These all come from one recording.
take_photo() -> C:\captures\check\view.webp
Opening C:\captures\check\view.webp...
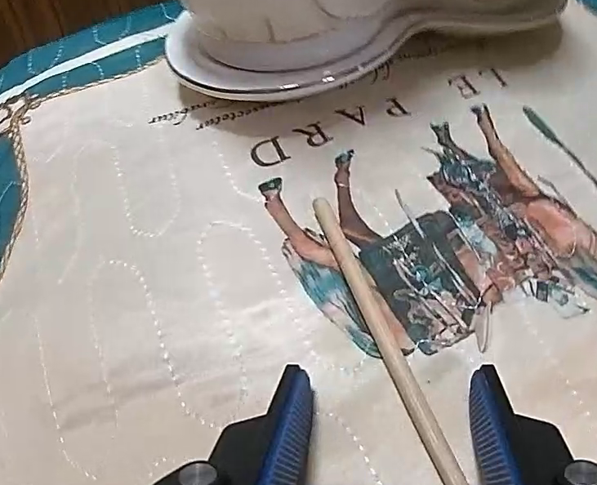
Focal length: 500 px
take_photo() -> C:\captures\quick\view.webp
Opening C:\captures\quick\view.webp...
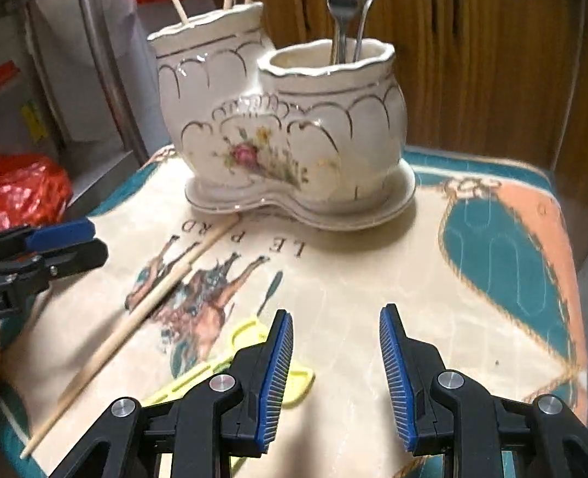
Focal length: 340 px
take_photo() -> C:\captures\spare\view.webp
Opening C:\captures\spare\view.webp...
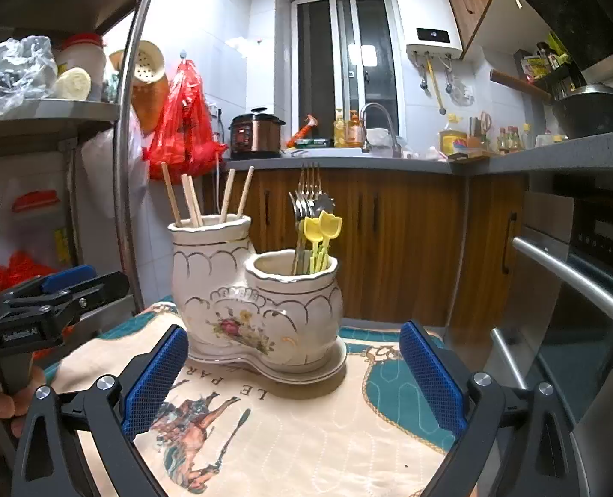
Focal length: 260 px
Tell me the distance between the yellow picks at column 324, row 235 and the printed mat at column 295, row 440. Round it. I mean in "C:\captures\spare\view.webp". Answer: 7 in or so.
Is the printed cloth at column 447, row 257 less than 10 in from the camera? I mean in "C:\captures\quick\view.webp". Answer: Yes.
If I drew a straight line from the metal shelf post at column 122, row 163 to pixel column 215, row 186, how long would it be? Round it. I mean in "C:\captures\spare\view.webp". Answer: 30 in or so.
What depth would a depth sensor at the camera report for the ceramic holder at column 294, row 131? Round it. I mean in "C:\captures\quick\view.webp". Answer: 7 in or so.
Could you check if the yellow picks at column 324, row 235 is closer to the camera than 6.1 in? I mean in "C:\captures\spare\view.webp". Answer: No.
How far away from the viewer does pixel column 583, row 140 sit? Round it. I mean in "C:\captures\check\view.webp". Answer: It's about 7 in away.
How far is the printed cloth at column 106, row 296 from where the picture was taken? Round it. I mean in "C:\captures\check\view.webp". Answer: Approximately 6 in.
